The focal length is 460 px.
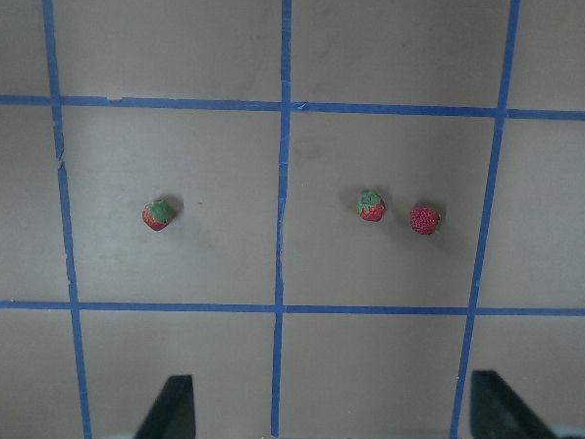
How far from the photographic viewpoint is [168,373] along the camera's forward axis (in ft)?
1.873

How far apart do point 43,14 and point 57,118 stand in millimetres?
104

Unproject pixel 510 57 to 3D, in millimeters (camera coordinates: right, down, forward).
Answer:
(234, -173, 485)

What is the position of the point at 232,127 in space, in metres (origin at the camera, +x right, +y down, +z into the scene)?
(-0.066, -0.101, 0.497)

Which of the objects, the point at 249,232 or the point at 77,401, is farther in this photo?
the point at 77,401

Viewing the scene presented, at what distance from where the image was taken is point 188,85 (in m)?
0.485

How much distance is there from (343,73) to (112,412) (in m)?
0.504

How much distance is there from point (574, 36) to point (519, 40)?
6.0cm

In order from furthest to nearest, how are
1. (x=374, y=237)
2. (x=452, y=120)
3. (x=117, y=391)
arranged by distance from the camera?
(x=117, y=391), (x=374, y=237), (x=452, y=120)

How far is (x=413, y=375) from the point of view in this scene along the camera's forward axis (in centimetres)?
58.1

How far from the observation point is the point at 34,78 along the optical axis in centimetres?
47.8

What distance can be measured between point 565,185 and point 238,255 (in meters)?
0.388

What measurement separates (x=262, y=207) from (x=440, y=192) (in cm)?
20.4

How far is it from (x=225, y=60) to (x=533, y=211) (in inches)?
15.32

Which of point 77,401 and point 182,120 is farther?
point 77,401

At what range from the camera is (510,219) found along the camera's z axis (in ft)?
1.743

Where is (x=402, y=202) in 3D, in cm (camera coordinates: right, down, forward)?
(12.7, -1.9, 52.4)

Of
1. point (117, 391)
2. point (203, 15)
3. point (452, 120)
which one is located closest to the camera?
point (203, 15)

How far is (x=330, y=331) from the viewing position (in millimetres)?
562

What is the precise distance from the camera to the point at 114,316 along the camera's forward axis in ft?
1.801

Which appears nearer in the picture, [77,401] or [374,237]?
[374,237]

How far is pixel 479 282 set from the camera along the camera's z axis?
55.1 cm

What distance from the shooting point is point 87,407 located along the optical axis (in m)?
0.580
